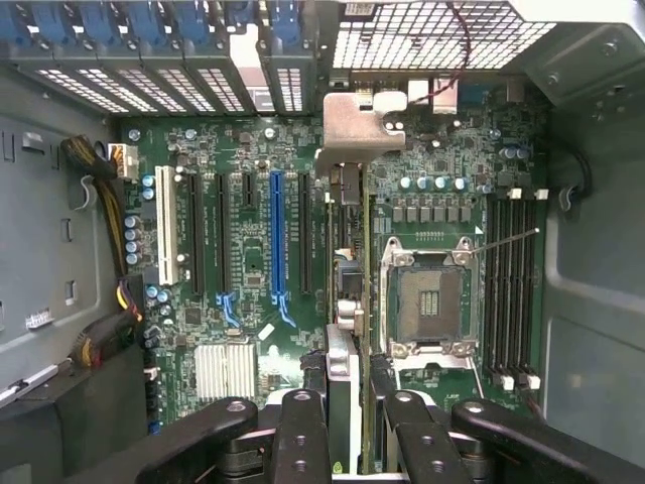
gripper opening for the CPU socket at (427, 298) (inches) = 3.0
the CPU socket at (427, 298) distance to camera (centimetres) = 30.7
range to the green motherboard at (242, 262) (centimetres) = 30.2
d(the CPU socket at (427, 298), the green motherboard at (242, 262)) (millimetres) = 145
